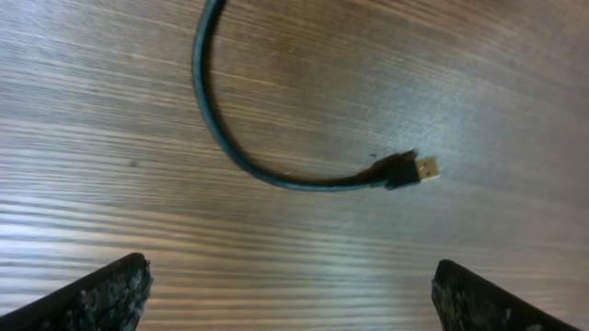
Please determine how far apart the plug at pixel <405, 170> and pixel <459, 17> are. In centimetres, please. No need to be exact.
about 9 centimeters
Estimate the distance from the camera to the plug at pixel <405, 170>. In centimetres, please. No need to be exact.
about 18 centimeters
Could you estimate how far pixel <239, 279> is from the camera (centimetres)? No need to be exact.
about 18 centimeters
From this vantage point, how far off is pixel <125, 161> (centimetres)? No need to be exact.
about 14 centimeters
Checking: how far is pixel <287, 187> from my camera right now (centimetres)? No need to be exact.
about 16 centimeters
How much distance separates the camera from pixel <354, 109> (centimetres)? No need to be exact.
about 16 centimeters
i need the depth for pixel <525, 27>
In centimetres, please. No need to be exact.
about 17 centimeters
